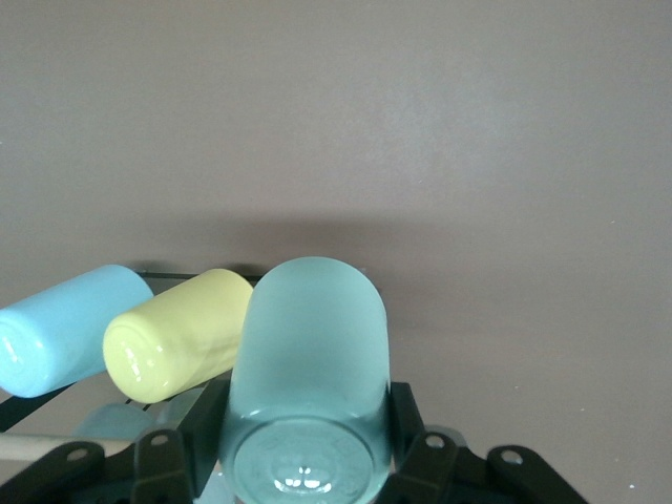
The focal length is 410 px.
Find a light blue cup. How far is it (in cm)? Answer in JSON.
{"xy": [53, 331], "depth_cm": 23.5}
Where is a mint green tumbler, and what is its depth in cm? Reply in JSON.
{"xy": [307, 436], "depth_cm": 12.1}
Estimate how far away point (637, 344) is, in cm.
37.6
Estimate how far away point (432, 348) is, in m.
0.389
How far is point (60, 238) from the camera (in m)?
0.390
